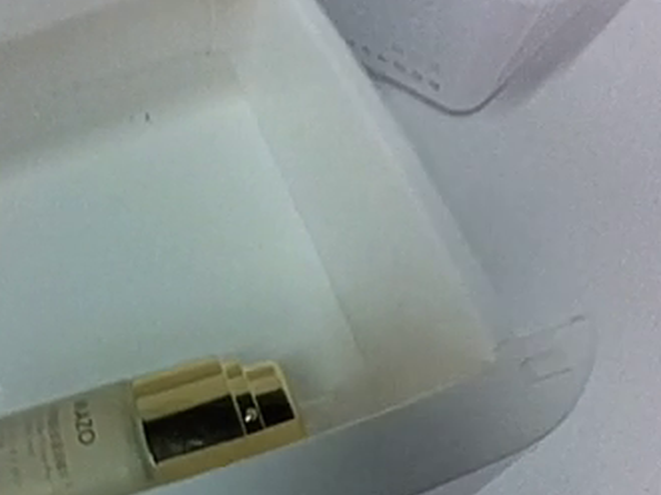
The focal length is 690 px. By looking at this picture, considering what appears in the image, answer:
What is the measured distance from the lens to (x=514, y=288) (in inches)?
11.40

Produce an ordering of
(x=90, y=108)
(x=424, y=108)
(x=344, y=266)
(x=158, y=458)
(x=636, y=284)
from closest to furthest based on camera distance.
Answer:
(x=158, y=458) < (x=344, y=266) < (x=90, y=108) < (x=636, y=284) < (x=424, y=108)

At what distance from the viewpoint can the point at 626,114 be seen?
364 millimetres

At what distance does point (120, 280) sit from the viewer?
7.49 inches

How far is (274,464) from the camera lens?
0.094m

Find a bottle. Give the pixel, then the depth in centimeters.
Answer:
[68, 448], 12.2 centimeters

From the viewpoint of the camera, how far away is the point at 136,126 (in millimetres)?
215

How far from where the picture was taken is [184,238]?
19.9cm

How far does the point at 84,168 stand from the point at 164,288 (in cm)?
5.1

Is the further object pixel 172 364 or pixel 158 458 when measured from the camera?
pixel 172 364

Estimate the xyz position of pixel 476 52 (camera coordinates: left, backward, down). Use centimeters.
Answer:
(-6.7, -29.9, -8.8)

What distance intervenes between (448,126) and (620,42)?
0.157 metres

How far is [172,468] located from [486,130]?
26.7cm

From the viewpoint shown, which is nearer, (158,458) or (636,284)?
(158,458)

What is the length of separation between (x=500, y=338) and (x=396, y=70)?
25.3cm

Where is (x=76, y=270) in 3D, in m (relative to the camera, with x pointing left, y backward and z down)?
(0.073, -0.190, 0.006)

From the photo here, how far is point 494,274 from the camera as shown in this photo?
0.293 metres

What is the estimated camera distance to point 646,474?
0.242 m
